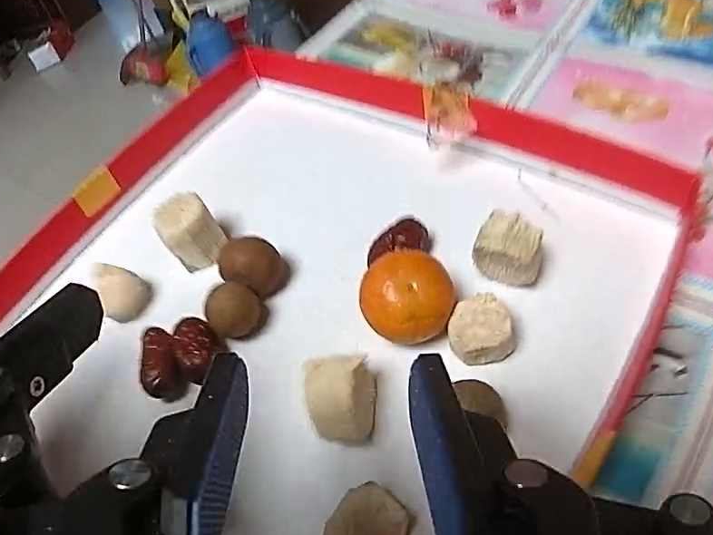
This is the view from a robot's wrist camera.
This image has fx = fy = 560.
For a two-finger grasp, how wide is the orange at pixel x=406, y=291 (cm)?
3.2 cm
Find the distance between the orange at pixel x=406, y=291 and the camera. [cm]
18.2 cm
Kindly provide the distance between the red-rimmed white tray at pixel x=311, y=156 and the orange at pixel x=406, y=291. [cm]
11.8 cm
